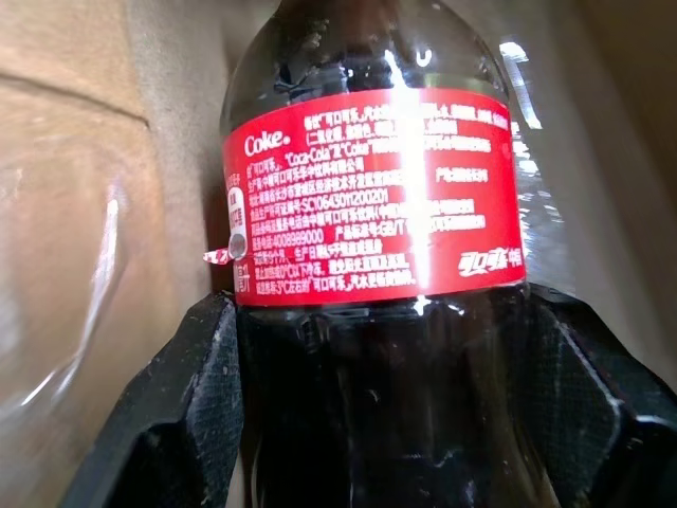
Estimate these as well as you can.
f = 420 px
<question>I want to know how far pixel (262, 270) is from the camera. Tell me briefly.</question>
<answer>Pixel (262, 270) appears at a camera distance of 7.4 cm.</answer>
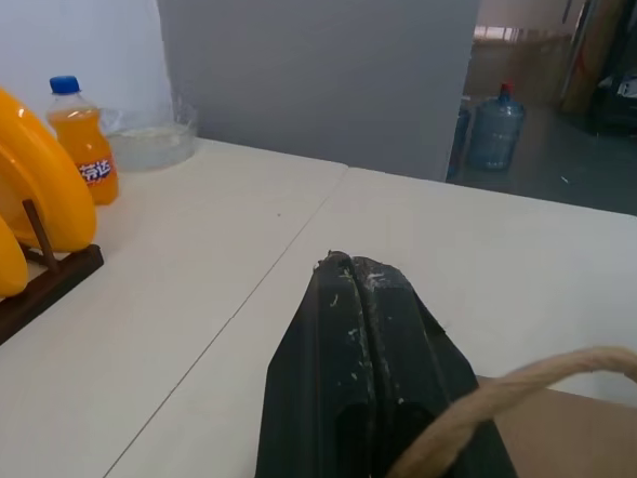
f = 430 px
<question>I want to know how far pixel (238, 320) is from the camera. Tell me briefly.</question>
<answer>Pixel (238, 320) appears at a camera distance of 39.4 cm.</answer>
